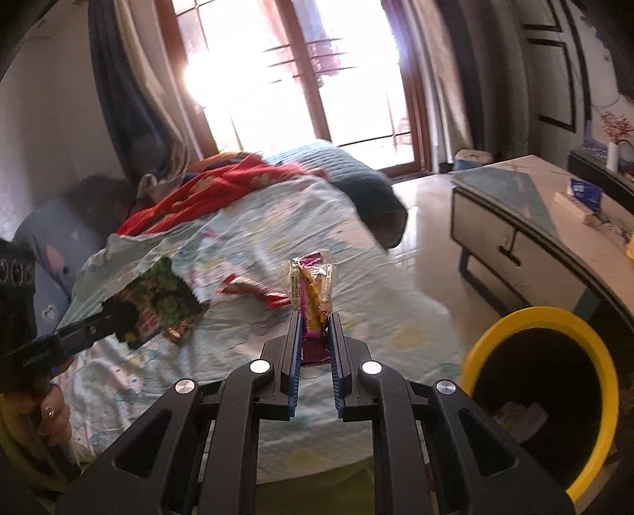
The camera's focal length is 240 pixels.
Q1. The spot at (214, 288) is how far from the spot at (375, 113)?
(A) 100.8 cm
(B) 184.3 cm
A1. (B) 184.3 cm

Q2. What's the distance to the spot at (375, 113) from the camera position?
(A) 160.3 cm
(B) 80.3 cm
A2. (A) 160.3 cm

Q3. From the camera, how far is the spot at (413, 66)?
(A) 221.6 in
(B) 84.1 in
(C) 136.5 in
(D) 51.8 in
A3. (D) 51.8 in

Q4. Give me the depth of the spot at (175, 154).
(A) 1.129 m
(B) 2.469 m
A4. (A) 1.129 m

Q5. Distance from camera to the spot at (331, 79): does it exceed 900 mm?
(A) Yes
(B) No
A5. (A) Yes

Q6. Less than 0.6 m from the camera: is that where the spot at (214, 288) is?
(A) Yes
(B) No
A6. (A) Yes

